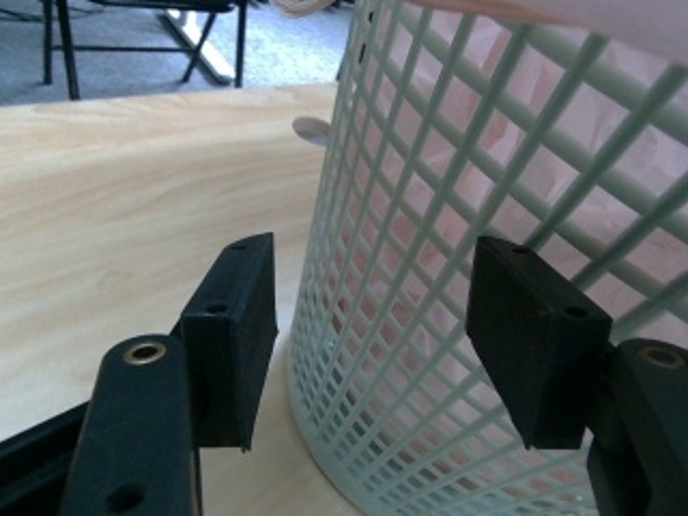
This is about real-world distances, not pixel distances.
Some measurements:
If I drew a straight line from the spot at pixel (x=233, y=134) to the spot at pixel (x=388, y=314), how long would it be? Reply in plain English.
Straight-line distance, the spot at pixel (x=233, y=134) to the spot at pixel (x=388, y=314): 12.4 in.
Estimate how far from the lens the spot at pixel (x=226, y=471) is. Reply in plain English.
The distance from the camera to the spot at pixel (x=226, y=471) is 9.2 in.
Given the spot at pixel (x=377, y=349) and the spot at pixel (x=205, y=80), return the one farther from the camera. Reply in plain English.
Of the spot at pixel (x=377, y=349) and the spot at pixel (x=205, y=80), the one farther from the camera is the spot at pixel (x=205, y=80).
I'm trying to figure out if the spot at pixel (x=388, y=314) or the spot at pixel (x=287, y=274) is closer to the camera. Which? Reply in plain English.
Between the spot at pixel (x=287, y=274) and the spot at pixel (x=388, y=314), the nearer to the camera turns out to be the spot at pixel (x=388, y=314).
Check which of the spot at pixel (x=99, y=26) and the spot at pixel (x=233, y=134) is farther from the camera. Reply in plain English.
Given the spot at pixel (x=99, y=26) and the spot at pixel (x=233, y=134), the farther one from the lens is the spot at pixel (x=99, y=26).
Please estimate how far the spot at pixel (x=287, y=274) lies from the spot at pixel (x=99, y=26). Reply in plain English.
As the crow flies, the spot at pixel (x=287, y=274) to the spot at pixel (x=99, y=26) is 67.9 in.
